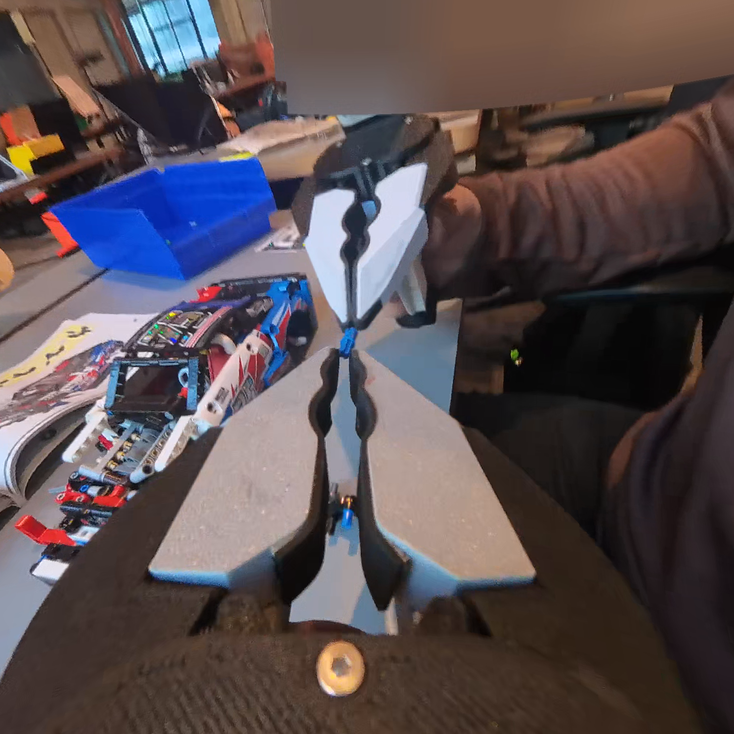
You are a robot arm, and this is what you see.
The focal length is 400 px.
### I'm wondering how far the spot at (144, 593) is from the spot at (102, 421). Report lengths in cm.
24.8 cm

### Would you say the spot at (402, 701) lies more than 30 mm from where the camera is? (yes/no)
Yes

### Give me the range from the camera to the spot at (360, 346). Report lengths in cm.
36.0 cm

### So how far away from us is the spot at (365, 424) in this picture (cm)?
10.5 cm

